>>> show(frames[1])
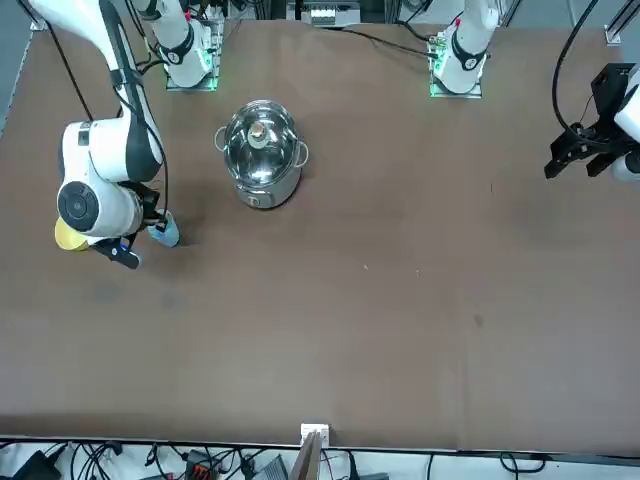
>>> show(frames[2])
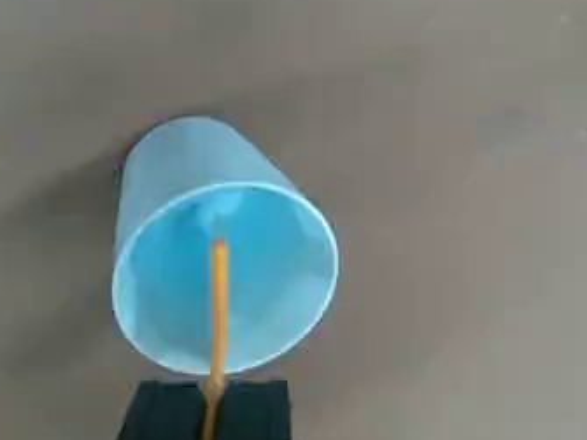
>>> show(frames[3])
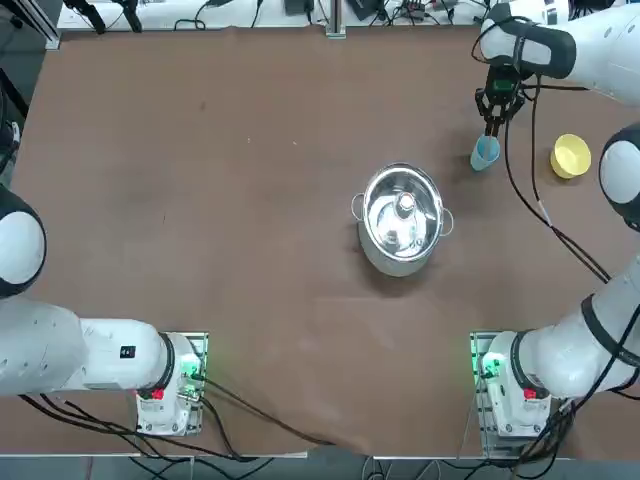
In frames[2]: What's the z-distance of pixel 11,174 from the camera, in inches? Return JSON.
{"result_in": 10.5}
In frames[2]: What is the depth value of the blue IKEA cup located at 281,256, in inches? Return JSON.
{"result_in": 10.2}
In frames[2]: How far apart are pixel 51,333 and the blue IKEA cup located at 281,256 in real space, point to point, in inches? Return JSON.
{"result_in": 4.7}
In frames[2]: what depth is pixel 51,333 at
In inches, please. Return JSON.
{"result_in": 11.9}
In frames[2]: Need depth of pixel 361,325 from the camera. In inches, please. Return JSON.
{"result_in": 13.9}
